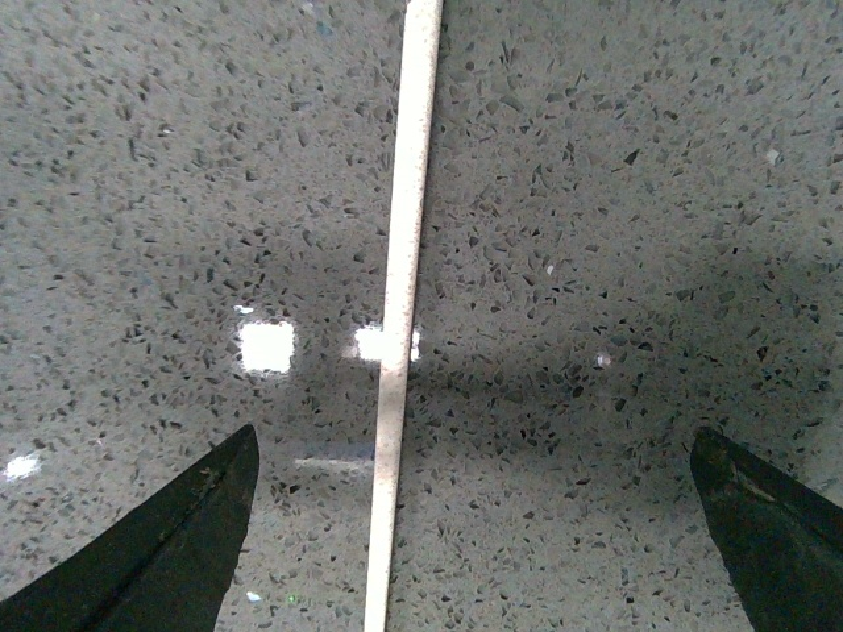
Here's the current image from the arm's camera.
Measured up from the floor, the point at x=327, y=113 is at 0.0 centimeters.
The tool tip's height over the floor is 2.4 centimeters.
